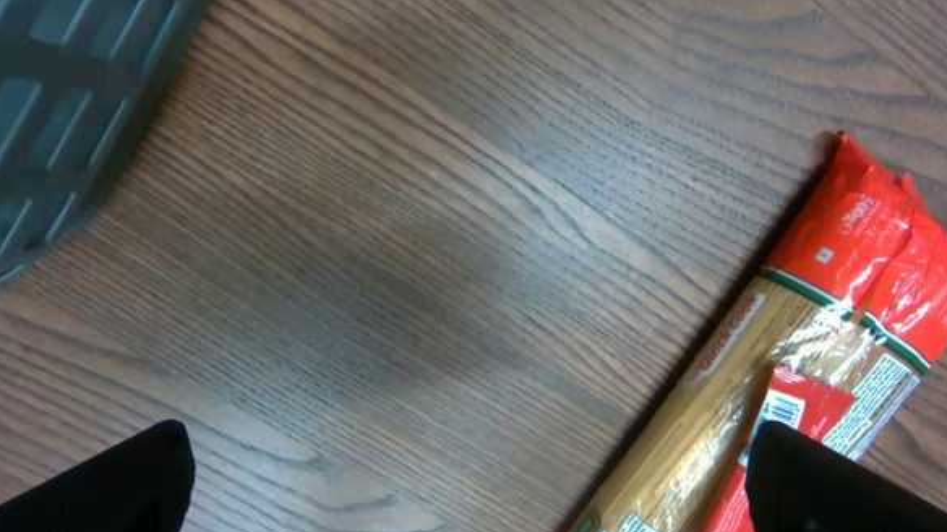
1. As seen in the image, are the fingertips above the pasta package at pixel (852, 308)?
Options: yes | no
no
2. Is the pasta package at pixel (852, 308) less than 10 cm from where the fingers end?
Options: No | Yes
No
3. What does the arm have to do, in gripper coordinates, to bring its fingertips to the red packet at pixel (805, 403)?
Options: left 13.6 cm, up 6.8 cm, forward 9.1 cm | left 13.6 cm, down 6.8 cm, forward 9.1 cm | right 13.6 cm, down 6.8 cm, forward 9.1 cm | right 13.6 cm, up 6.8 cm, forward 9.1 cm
right 13.6 cm, down 6.8 cm, forward 9.1 cm
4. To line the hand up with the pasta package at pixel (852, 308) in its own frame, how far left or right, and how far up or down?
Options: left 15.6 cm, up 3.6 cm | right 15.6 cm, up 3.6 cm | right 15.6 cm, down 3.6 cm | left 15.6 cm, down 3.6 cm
right 15.6 cm, down 3.6 cm
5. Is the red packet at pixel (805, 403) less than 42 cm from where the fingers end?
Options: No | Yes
Yes
